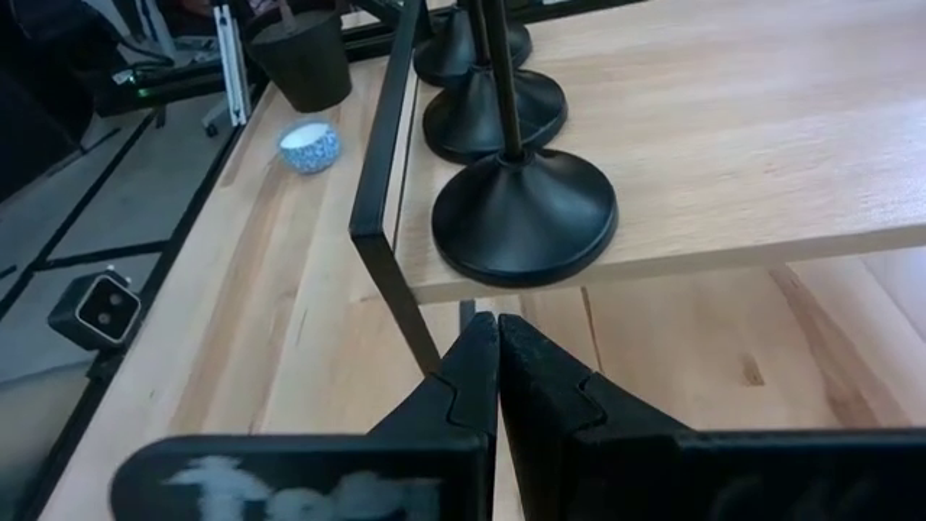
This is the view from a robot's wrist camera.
the small round cup width, estimated (meters) = 0.060
